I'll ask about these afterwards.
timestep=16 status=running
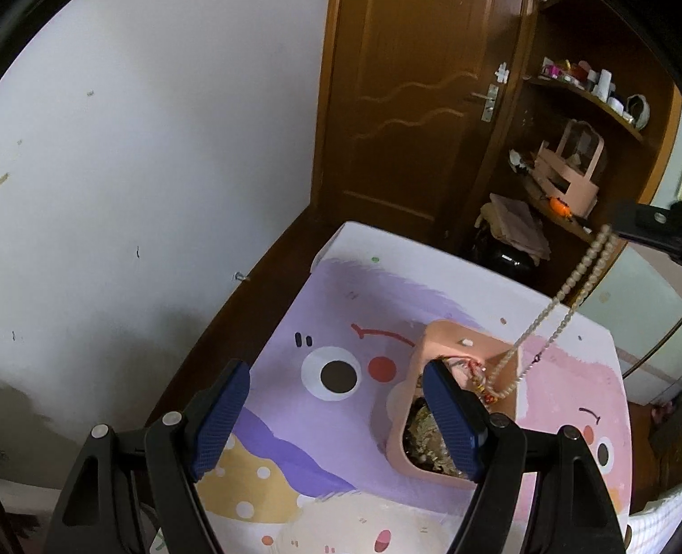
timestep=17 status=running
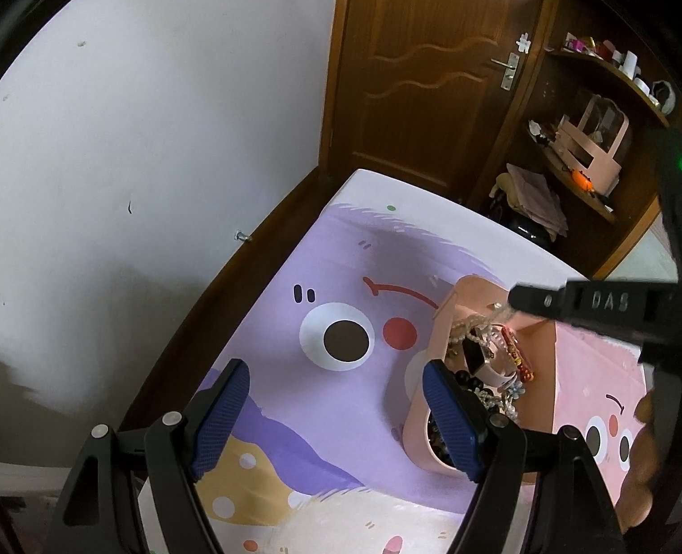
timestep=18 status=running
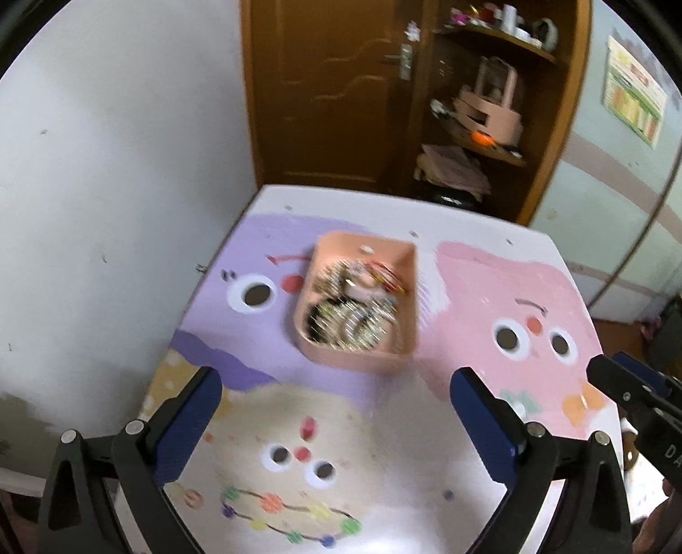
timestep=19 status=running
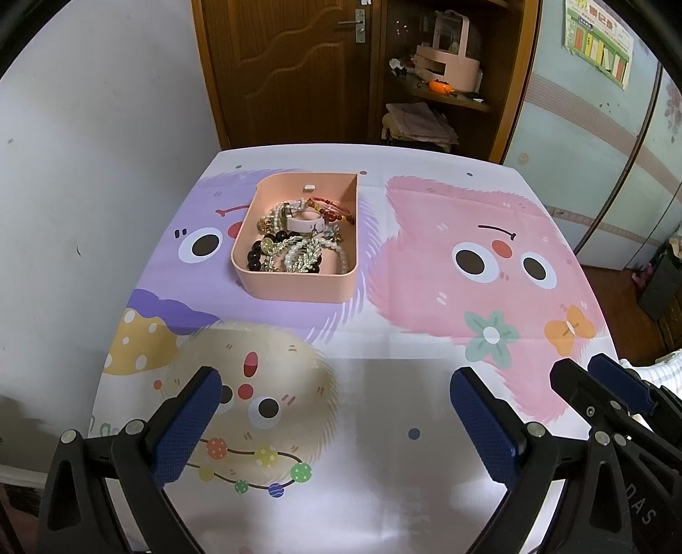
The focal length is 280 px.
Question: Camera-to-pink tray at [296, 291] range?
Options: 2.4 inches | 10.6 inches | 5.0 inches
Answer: 10.6 inches

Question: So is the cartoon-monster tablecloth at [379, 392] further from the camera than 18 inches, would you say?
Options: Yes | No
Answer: No

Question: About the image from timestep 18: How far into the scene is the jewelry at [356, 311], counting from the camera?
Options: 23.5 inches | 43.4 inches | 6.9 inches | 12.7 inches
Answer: 12.7 inches

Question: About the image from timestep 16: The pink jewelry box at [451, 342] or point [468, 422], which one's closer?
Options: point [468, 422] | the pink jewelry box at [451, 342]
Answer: point [468, 422]

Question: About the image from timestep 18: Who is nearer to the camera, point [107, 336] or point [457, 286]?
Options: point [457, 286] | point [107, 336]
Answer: point [457, 286]

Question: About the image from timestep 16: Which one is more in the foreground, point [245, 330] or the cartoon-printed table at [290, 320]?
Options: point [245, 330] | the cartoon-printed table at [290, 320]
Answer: the cartoon-printed table at [290, 320]

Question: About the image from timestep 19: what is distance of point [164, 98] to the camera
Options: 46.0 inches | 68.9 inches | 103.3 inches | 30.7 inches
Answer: 30.7 inches

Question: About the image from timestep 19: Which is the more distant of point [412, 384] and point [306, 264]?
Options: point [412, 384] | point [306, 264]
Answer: point [306, 264]

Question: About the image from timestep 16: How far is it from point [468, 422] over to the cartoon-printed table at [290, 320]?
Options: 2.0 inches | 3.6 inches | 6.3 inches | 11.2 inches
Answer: 11.2 inches

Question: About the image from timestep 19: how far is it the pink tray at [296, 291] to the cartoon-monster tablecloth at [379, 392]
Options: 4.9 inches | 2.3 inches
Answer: 4.9 inches

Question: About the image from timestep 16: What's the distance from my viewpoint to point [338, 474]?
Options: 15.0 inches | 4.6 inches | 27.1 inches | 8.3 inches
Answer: 8.3 inches

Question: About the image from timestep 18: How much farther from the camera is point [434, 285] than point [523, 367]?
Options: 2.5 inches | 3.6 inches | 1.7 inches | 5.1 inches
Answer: 3.6 inches

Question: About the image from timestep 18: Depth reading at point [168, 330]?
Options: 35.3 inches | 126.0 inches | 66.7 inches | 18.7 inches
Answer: 35.3 inches

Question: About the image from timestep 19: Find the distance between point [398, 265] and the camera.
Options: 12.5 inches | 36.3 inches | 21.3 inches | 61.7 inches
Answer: 12.5 inches

